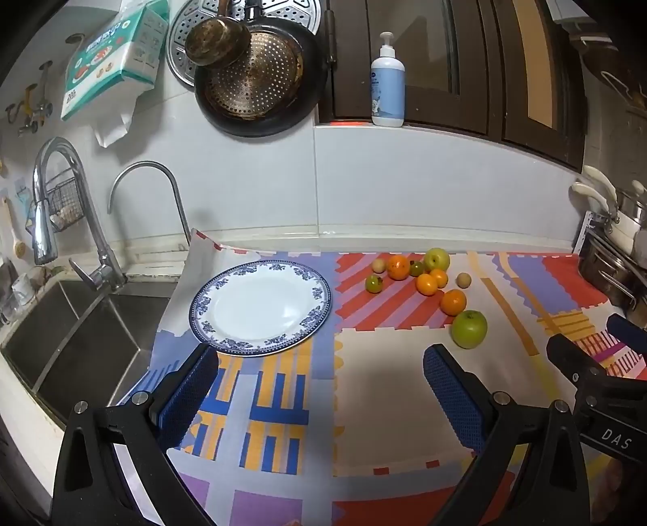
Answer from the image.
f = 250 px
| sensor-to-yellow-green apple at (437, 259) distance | 39.5 cm |
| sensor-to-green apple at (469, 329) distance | 25.9 cm |
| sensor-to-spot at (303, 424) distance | 21.6 cm |
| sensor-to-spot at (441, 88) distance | 34.7 cm |
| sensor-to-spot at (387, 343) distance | 30.0 cm |
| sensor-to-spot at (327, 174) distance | 40.6 cm |
